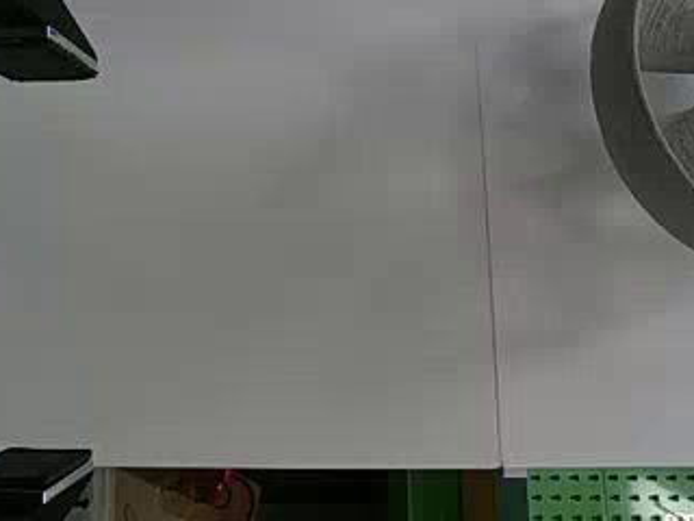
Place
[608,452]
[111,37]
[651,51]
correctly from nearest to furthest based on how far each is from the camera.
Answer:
[651,51] → [608,452] → [111,37]

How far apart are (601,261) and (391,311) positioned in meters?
0.195

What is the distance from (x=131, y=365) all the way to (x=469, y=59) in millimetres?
430

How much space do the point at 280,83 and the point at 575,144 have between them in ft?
0.933

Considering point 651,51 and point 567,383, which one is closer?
point 651,51

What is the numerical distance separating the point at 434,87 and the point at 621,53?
170mm

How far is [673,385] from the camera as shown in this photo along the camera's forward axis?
413mm

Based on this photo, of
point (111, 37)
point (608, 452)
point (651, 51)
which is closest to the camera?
point (651, 51)

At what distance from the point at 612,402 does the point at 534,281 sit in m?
0.123

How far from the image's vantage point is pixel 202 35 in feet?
1.513

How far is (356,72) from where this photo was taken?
1.491 ft

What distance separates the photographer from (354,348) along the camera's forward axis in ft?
1.380

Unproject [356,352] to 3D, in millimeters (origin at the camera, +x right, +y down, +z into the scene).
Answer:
(8, 83, 420)

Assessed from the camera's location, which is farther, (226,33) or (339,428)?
(226,33)

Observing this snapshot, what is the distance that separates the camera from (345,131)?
448mm

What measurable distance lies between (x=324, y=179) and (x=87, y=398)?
29.8 centimetres

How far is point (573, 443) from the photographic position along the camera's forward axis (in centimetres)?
40.7

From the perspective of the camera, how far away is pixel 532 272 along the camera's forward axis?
16.82 inches

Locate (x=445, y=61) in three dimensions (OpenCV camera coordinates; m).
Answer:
(0.094, -0.191, 0.454)

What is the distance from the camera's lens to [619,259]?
42.8 centimetres

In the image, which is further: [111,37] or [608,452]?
[111,37]

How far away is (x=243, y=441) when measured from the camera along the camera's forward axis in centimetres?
41.0

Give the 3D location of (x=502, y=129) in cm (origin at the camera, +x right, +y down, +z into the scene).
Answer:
(14.5, -12.3, 44.5)
